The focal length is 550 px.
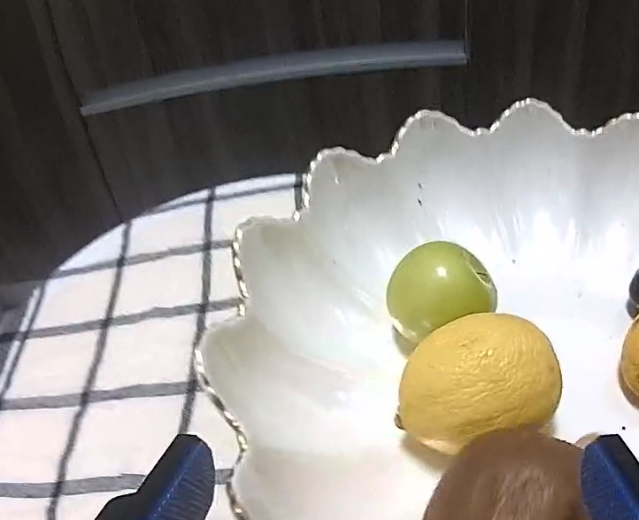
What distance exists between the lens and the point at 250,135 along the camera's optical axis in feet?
2.667

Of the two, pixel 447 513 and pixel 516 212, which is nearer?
pixel 447 513

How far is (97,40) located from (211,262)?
56.1 centimetres

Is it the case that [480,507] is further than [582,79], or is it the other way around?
[582,79]

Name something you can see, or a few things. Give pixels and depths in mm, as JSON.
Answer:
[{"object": "lemon", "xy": [480, 381], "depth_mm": 173}, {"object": "green fruit", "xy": [440, 288], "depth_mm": 218}, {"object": "white scalloped bowl", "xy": [581, 208], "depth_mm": 280}, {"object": "checked cloth", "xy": [86, 359], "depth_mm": 286}]

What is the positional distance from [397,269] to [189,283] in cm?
14.2

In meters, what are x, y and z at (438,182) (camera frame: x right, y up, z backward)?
(0.065, 0.043, -0.293)

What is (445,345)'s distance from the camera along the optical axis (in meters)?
0.187

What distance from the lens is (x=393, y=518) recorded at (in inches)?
7.27

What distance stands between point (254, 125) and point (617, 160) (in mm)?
612

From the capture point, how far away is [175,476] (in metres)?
0.093

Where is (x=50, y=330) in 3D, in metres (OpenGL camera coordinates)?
(-0.169, -0.041, -0.308)

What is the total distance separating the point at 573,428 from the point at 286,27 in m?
0.656

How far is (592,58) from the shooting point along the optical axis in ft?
2.303

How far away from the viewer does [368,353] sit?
9.71 inches

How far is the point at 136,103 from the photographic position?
773 millimetres

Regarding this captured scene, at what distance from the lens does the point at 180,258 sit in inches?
13.45

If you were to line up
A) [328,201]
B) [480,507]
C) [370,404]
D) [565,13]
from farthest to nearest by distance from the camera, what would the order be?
[565,13] → [328,201] → [370,404] → [480,507]
